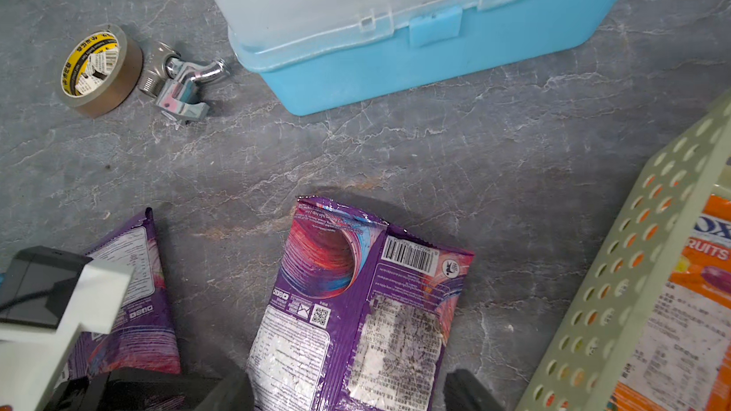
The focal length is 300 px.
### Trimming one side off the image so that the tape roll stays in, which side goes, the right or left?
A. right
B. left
A. right

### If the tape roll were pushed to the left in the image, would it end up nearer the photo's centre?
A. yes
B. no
B. no

